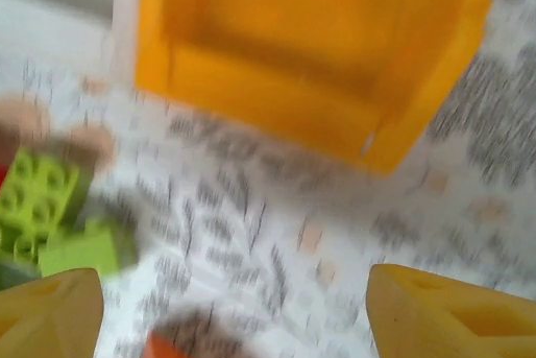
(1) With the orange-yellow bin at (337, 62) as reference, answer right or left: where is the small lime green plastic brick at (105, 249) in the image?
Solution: left
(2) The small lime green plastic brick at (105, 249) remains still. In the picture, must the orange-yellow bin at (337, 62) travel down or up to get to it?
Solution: down
